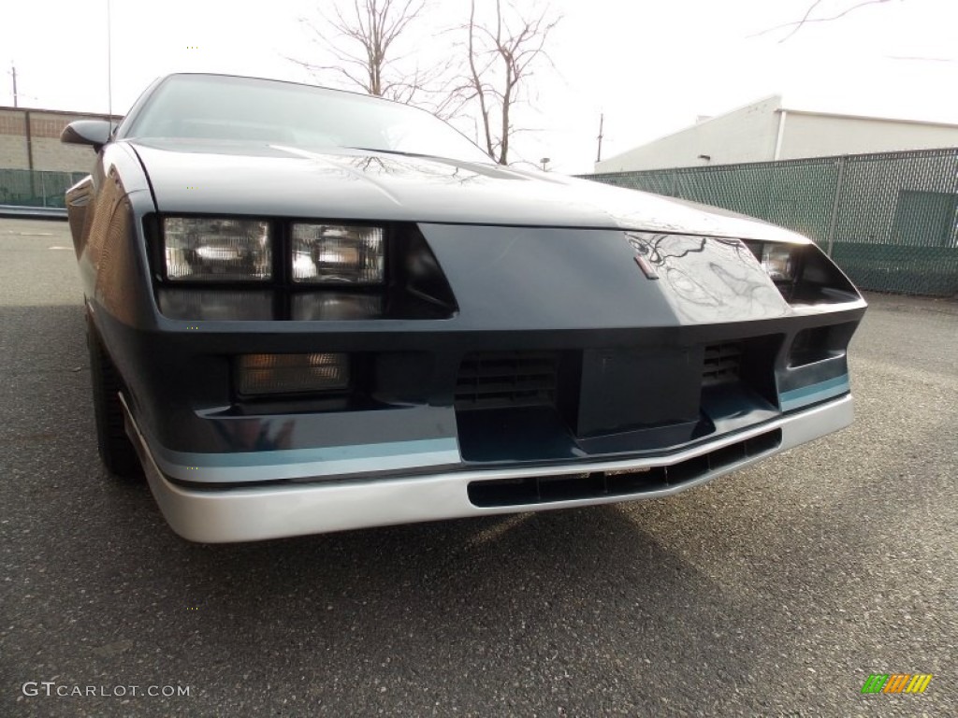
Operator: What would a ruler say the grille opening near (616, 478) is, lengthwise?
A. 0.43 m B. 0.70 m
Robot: B. 0.70 m
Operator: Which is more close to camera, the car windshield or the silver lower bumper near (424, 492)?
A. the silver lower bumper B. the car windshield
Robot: A. the silver lower bumper
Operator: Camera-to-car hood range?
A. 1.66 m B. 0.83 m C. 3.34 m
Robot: A. 1.66 m
